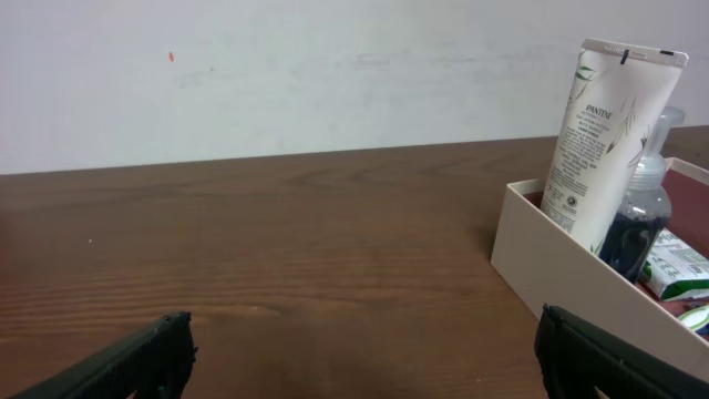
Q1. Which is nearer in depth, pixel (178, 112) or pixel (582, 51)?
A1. pixel (582, 51)

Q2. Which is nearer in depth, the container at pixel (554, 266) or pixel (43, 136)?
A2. the container at pixel (554, 266)

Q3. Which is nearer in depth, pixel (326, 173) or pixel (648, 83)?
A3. pixel (648, 83)

